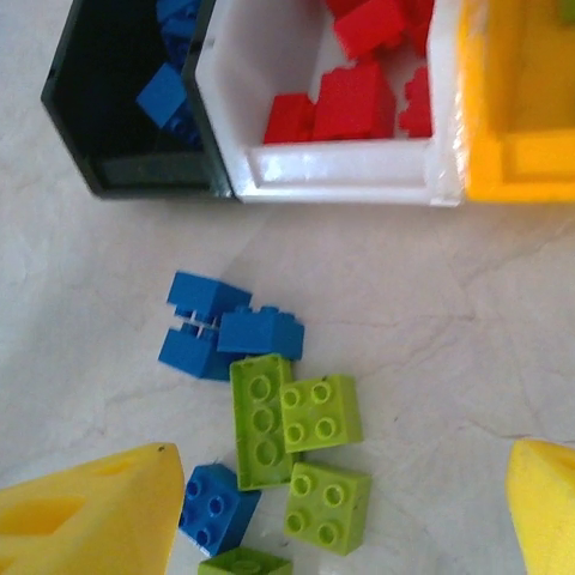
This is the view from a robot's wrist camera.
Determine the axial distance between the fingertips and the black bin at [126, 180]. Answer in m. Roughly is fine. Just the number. 0.22
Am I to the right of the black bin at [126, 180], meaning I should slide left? yes
